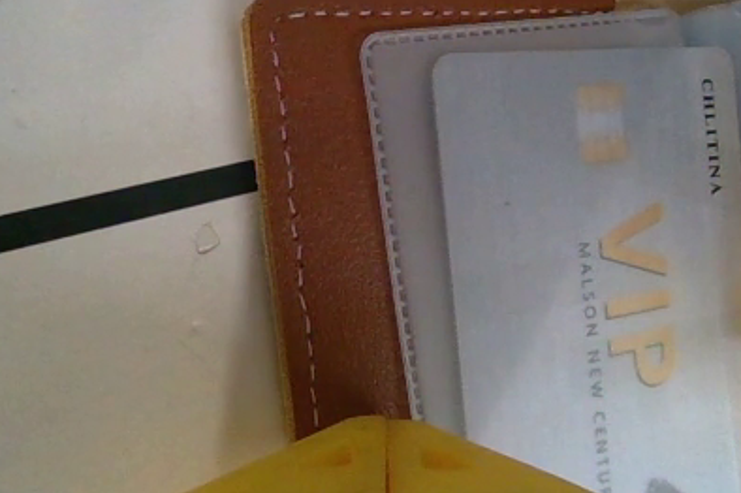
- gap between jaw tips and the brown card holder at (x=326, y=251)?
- 2.7 centimetres
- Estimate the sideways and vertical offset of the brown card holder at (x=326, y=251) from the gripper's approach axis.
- 0.7 centimetres left, 2.5 centimetres up
